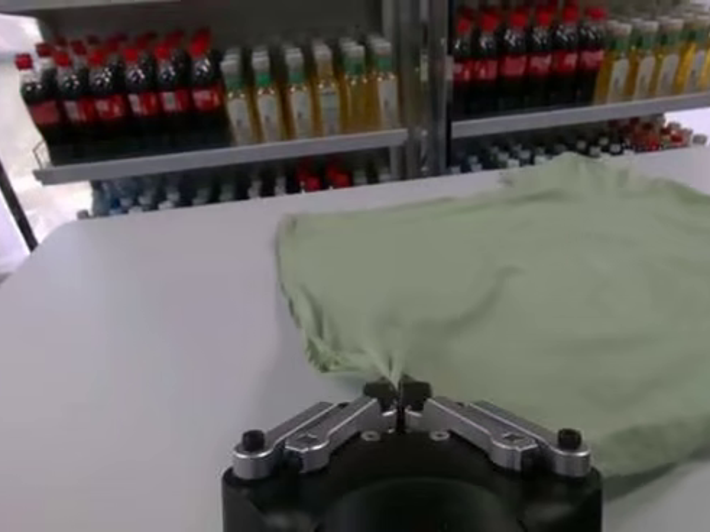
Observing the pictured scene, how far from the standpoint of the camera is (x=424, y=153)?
45.99 inches

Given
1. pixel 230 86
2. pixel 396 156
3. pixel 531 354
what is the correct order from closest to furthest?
pixel 531 354 → pixel 230 86 → pixel 396 156

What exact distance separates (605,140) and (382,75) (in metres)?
0.758

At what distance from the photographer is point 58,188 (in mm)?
1683

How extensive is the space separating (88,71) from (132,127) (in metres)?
0.141

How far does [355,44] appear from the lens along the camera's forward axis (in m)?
1.164

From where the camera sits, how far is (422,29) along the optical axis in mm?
1031

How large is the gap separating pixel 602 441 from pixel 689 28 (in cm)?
140.0

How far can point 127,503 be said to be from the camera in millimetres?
301

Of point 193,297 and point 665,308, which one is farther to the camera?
point 193,297

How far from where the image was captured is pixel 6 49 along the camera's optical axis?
1.482 metres

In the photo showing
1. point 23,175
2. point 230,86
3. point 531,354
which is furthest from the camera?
point 23,175

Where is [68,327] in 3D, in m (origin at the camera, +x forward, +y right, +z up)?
(0.466, -0.278, -0.060)

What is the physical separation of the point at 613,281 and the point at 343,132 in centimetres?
87.4

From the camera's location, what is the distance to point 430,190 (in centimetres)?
68.5

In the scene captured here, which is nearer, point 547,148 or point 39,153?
point 39,153

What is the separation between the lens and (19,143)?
5.383 feet

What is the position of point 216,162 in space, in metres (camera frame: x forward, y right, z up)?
(1.174, -0.338, 0.251)

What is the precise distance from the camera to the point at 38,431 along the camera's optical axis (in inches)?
14.11

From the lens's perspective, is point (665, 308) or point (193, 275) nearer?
point (665, 308)

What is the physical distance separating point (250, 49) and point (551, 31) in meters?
0.804

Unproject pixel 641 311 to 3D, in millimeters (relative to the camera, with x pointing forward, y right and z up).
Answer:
(417, 256, -41)

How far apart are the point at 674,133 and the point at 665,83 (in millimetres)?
170
